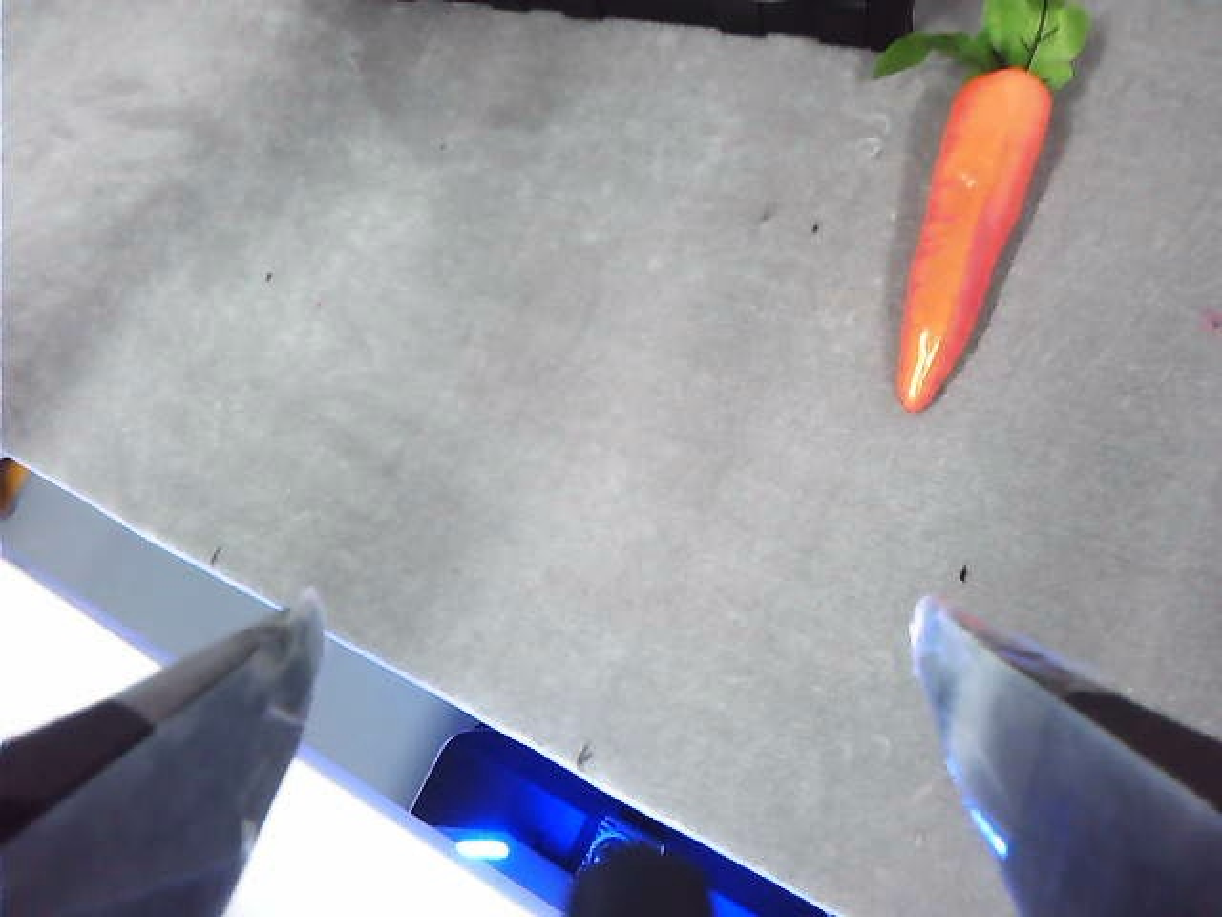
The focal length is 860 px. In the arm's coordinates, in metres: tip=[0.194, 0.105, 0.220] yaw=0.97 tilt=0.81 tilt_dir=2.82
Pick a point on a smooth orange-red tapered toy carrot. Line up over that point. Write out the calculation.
Smooth orange-red tapered toy carrot: pixel (969, 226)
Where the gripper would land: (778, 742)
Gap right in the picture ≈ 0.089 m
Gap up in the picture ≈ 0.185 m
Picture right, in the arm's axes = (cos(yaw), sin(yaw)) = (cos(0.97), sin(0.97)) = (0.565, 0.825)
Picture up, in the arm's axes = (-sin(yaw), cos(yaw)) = (-0.825, 0.565)
Move = gap right · picture right + gap up · picture up = 0.089 · (0.565, 0.825) + 0.185 · (-0.825, 0.565) = (-0.102, 0.178) m
Goal = tip + move = (0.194, 0.105) + (-0.102, 0.178) = (0.092, 0.283) m
Distance to move = √((-0.102)² + 0.178²) = 0.205 m
Lined up already (within 0.02 m)? 0.205 ≥ 0.02, so no
